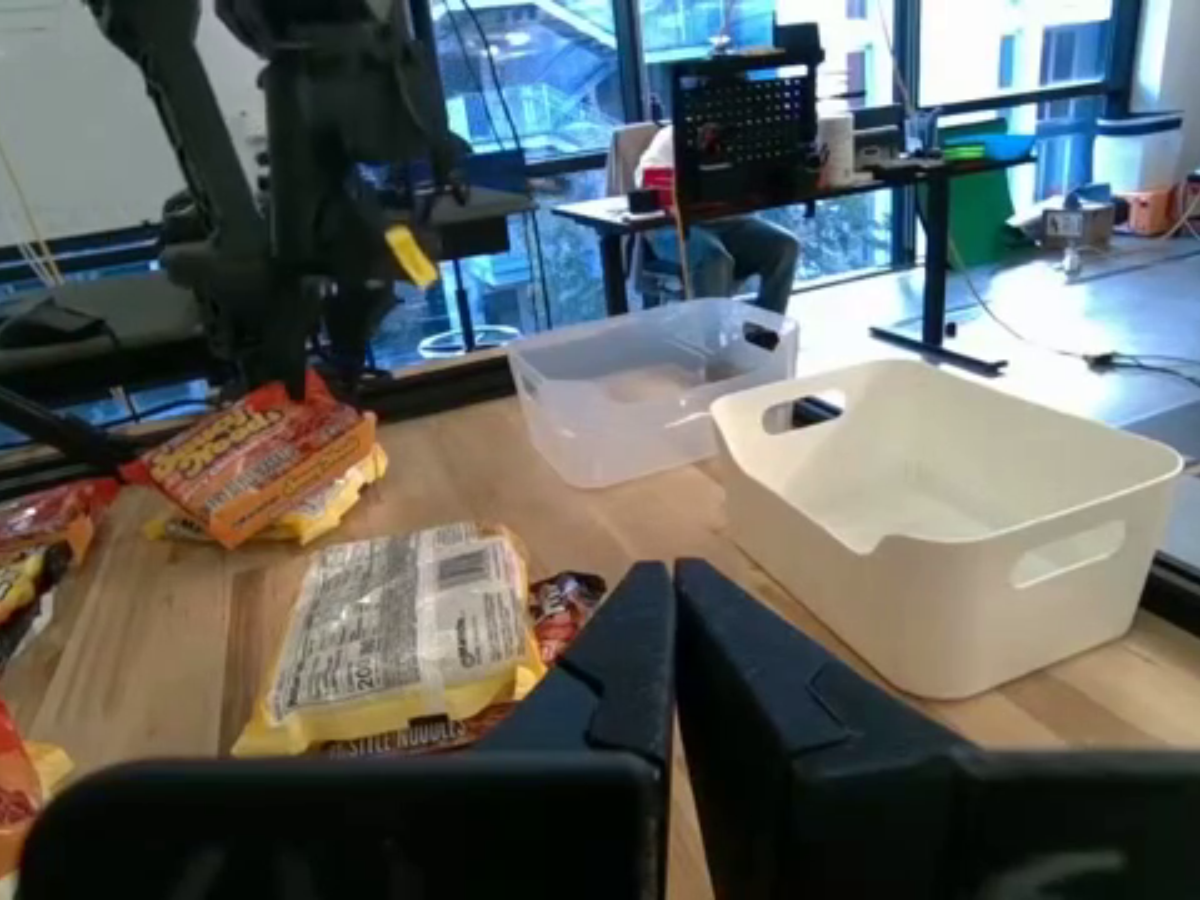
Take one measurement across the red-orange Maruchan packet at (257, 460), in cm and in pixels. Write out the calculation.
True size ≈ 8.1 cm
Opposite edges: (224, 410), (290, 508)
Size in the image = √((290 − 224)² + (508 − 410)²) = 118 px
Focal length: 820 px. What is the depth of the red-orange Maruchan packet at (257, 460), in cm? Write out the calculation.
Depth = focal length × true size ÷ size in the image = 820 × 8.1 ÷ 118 = 56.3 cm
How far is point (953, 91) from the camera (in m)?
4.434
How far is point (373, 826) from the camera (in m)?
0.036
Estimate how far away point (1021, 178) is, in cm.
467.3
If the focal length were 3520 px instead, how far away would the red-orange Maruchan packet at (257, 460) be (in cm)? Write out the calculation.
Depth = focal length × true size ÷ size in the image = 3520 × 8.1 ÷ 118 = 241.6 cm
